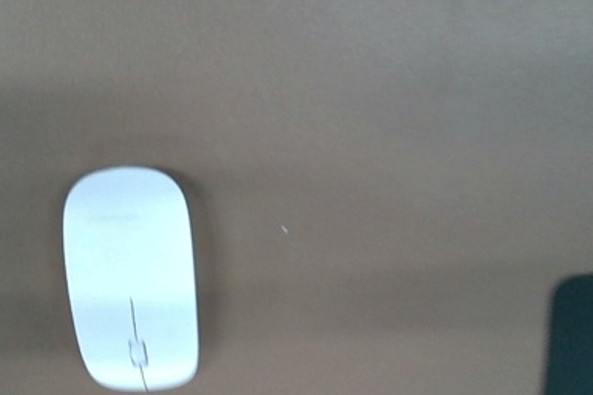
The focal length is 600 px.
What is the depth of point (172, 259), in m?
0.271
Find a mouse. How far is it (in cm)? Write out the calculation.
Pixel: (135, 278)
Edge pixels: (67, 284), (194, 273)
Size in pixels = √((194 − 67)² + (284 − 273)²) = 127 px
Physical size ≈ 5.9 cm
Depth = focal length × physical size ÷ size in pixels = 600 × 5.9 ÷ 127 = 27.9 cm
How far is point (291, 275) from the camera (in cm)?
29.3
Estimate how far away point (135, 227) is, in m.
0.267
